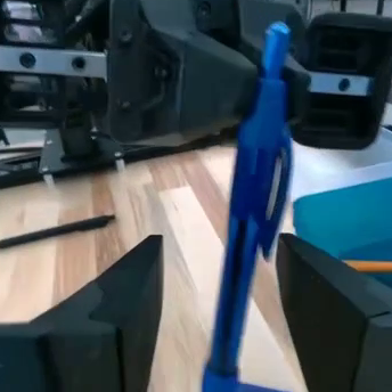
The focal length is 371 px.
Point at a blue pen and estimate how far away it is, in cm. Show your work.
Location: (259, 178)
Endpoints: (229, 205), (283, 213)
Span in pixels = sqrt((283 - 229)**2 + (213 - 205)**2) = 55 px
Actual span ~ 1.4 cm
Depth = focal length * actual span / span in pixels = 371 * 1.4 / 55 = 9.4 cm
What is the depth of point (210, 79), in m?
0.11
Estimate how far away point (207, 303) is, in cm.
32.2
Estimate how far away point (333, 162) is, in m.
0.49
